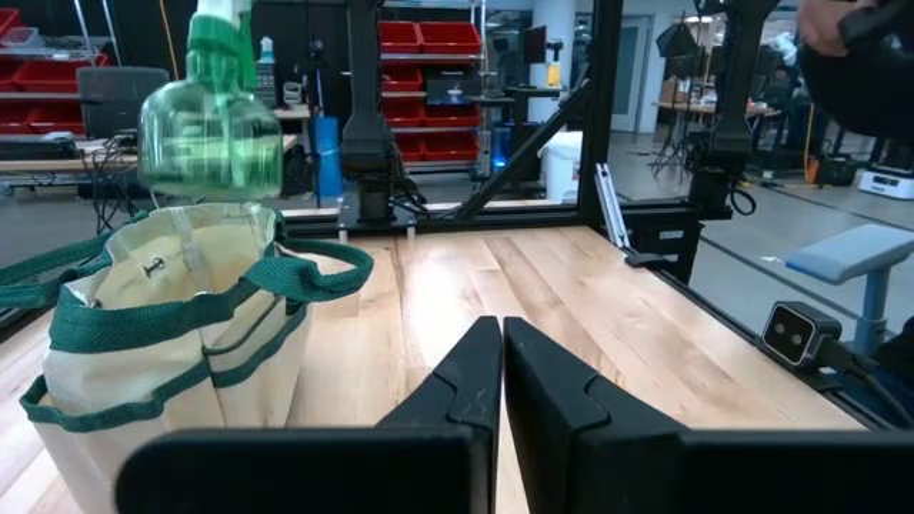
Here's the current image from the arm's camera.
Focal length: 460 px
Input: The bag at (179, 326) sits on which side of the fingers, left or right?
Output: Left.
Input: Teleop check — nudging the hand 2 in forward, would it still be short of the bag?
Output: Yes.
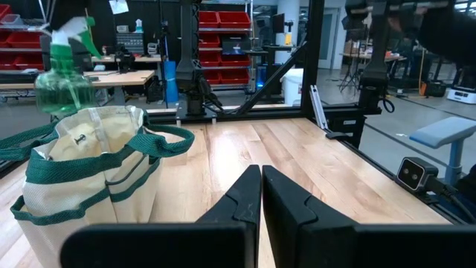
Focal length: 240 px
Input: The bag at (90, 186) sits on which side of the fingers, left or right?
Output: Left.
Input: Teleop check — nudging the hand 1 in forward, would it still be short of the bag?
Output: Yes.
